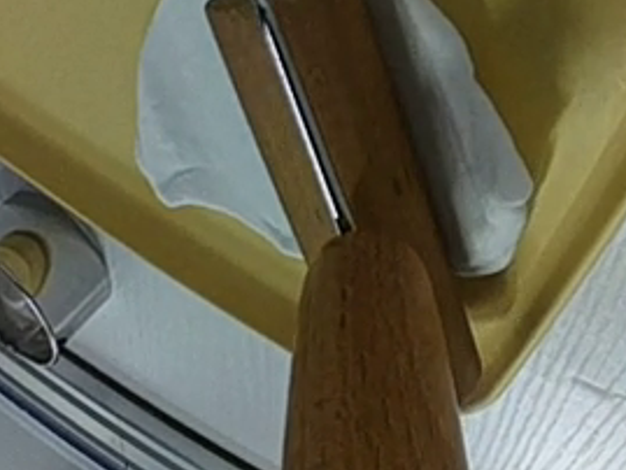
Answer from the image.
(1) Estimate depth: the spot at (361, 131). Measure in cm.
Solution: roughly 14.7 cm
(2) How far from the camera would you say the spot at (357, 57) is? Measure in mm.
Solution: roughly 146 mm
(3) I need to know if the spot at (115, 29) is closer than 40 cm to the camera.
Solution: yes
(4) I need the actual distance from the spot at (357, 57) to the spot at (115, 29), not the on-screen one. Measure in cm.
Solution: roughly 9.1 cm
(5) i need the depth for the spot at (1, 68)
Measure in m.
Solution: roughly 0.251 m
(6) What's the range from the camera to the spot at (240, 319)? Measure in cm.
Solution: roughly 25.0 cm
